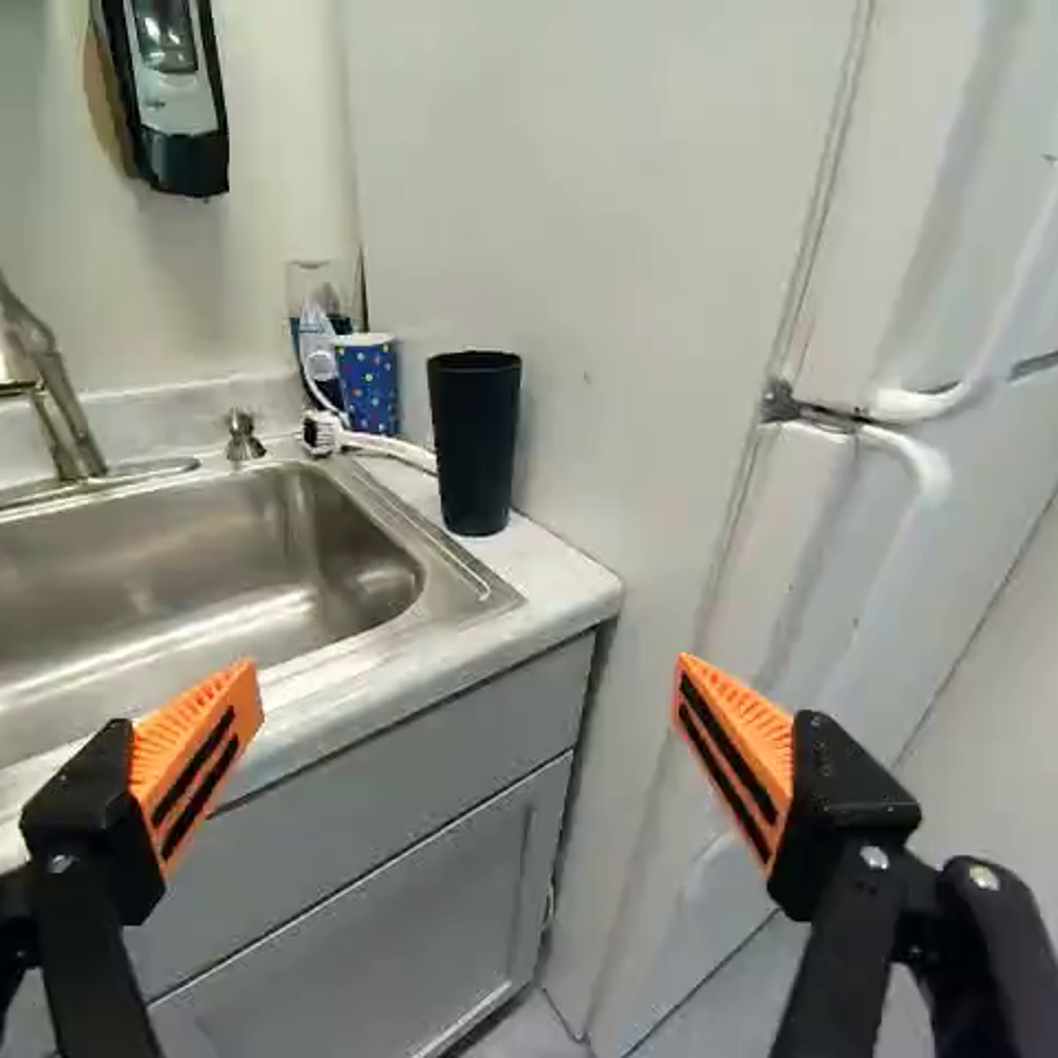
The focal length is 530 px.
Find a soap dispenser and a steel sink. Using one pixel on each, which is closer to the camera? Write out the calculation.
Soap dispenser: at (162, 89), depth ≈ 53.5 cm
Steel sink: at (111, 578), depth ≈ 64.7 cm
Comparison: 53.5 < 64.7
Answer: soap dispenser
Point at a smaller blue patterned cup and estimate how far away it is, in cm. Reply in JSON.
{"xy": [371, 384], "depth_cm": 71.1}
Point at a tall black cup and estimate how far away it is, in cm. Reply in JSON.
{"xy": [474, 441], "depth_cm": 47.6}
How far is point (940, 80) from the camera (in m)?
0.22
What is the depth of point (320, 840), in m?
0.39
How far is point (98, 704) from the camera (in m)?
0.61
